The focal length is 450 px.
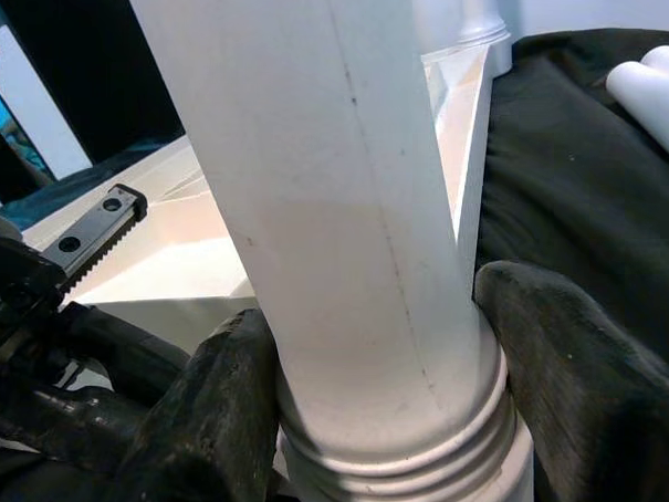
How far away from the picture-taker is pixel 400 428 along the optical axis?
71 millimetres

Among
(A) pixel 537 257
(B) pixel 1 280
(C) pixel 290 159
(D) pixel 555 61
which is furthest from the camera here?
(D) pixel 555 61

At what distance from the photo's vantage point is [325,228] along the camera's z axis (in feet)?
0.204

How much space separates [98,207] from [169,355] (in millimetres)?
51

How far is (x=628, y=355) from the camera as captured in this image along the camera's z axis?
0.191ft

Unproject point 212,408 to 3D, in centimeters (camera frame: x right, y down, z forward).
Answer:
(-1.7, 2.2, 6.4)

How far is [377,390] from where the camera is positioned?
0.232 feet

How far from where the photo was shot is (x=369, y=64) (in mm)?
58

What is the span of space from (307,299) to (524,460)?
47 millimetres

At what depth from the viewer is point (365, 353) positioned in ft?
0.226

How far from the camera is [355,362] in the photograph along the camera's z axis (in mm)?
70

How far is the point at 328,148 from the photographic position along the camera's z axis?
5.9 centimetres

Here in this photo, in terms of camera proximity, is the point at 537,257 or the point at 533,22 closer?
the point at 537,257

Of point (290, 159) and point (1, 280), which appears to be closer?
point (290, 159)

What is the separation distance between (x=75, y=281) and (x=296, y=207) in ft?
0.308

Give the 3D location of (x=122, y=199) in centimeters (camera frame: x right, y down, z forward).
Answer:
(-6.5, -1.6, 13.8)

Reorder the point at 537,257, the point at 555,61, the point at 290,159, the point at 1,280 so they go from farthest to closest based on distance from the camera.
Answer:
1. the point at 555,61
2. the point at 537,257
3. the point at 1,280
4. the point at 290,159

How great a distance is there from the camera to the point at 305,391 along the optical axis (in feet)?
0.249

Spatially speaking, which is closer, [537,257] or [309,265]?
[309,265]

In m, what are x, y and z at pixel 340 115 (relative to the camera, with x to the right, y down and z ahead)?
(0.001, -0.018, 0.058)

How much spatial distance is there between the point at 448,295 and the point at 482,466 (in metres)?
0.029

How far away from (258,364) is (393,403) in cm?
2.3

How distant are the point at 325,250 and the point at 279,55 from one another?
0.085 ft
